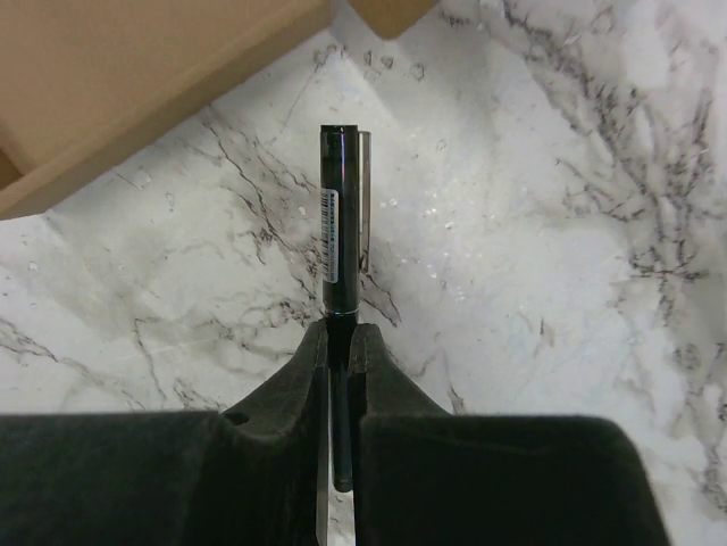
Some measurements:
Question: Please tell me the depth of the spot at x=251, y=174 as seen from the camera. A rough figure will do.
Answer: 17cm.

Question: Which is at less depth: the spot at x=131, y=59 or the spot at x=510, y=283?
Answer: The spot at x=131, y=59, by the look of it.

Question: Where along the depth axis is the spot at x=134, y=188, counting from the camera? A rough figure will do.
Answer: Its depth is about 17cm.

Question: what is the distance from camera to the spot at x=487, y=146 minus the distance to the spot at x=350, y=249
A rough figure will do.
Answer: By about 5cm.

